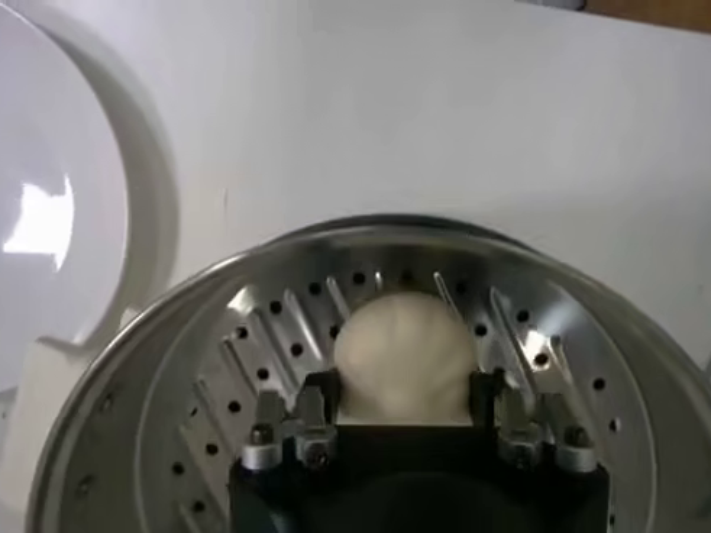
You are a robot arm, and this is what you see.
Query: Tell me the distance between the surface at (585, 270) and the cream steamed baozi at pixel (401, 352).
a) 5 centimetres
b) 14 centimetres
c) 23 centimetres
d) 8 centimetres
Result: c) 23 centimetres
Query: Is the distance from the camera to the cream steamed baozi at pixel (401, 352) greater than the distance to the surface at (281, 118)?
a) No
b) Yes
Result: a) No
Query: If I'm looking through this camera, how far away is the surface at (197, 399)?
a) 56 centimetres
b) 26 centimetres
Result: b) 26 centimetres
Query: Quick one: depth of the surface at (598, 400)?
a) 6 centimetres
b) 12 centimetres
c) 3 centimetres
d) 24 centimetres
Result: d) 24 centimetres
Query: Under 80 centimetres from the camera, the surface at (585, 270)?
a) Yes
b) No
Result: a) Yes
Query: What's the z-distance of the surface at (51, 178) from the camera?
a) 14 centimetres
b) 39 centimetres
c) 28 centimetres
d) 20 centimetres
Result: b) 39 centimetres
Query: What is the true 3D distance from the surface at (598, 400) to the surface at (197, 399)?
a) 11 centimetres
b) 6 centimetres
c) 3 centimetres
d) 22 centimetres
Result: d) 22 centimetres
